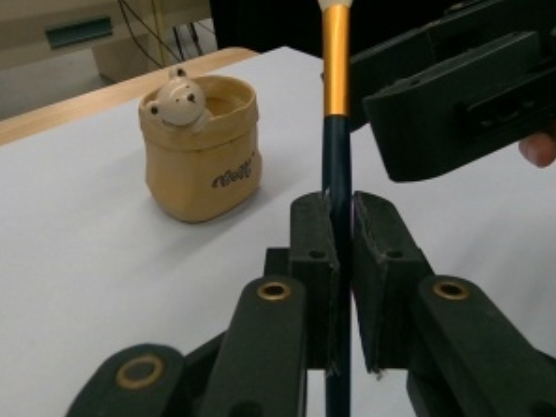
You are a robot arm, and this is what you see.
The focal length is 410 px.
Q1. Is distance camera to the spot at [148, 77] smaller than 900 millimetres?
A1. yep

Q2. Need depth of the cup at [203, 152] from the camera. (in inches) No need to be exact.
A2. 10 inches

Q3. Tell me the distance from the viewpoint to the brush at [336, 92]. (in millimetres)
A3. 100 millimetres

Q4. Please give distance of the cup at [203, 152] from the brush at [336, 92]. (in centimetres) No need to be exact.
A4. 17 centimetres

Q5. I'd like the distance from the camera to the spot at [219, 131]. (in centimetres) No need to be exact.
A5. 26 centimetres

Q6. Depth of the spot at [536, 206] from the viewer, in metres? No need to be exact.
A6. 0.30 metres

